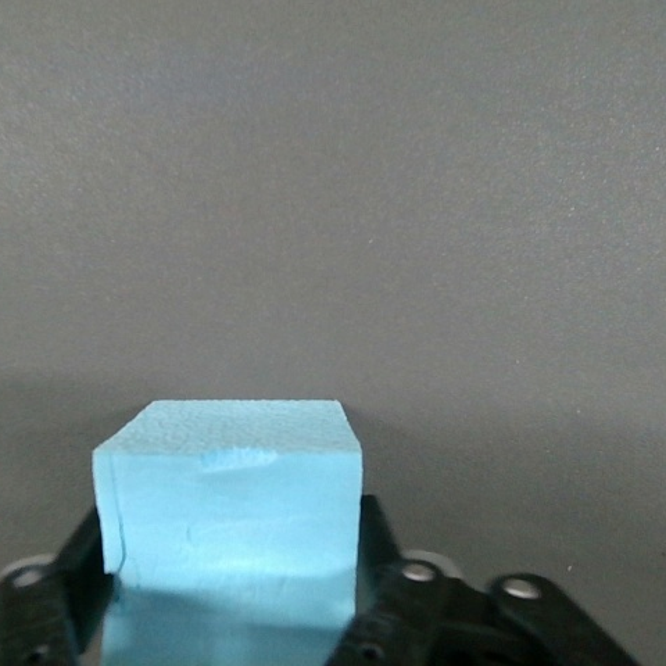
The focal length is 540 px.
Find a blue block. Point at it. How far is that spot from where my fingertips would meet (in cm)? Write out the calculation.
Where the fingertips would meet: pixel (239, 542), depth ~ 16.4 cm
Blue block: pixel (228, 498), depth ~ 12.6 cm
Ahead = object depth - fingertip depth = 12.6 - 16.4 = -3.8 cm
Right of the fingertips ~ 0.0 cm
Down from the fingertips ~ -2.5 cm
Total distance = sqrt(ahead**2 + right**2 + down**2) = sqrt((-3.8)**2 + 0.0**2 + (-2.5)**2) = 4.5 cm
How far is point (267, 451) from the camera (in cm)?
12.5
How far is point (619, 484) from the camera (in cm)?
17.6
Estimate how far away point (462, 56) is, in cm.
16.6
